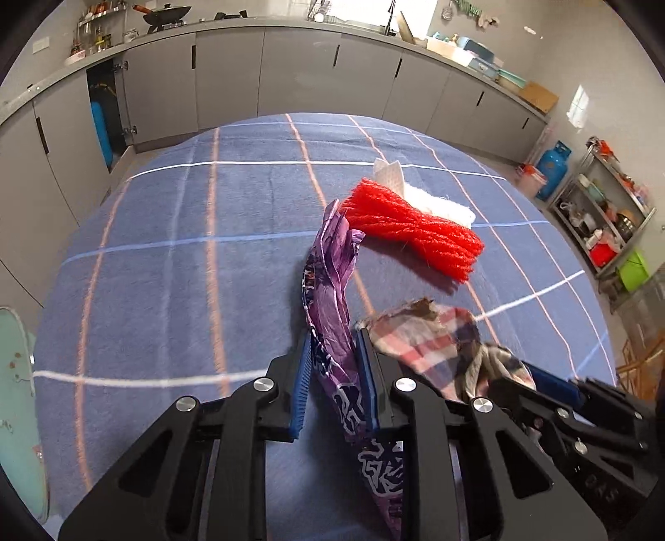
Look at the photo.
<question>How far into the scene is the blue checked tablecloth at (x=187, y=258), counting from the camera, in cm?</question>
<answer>Approx. 14.5 cm</answer>
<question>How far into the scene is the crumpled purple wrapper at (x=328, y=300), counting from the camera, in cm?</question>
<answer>Approx. 11.9 cm</answer>
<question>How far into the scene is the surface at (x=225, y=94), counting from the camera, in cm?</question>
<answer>Approx. 112.1 cm</answer>
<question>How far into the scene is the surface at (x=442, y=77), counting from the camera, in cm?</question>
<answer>Approx. 129.6 cm</answer>
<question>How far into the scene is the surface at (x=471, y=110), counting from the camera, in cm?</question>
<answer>Approx. 156.2 cm</answer>
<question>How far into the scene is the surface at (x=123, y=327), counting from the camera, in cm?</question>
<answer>Approx. 10.7 cm</answer>
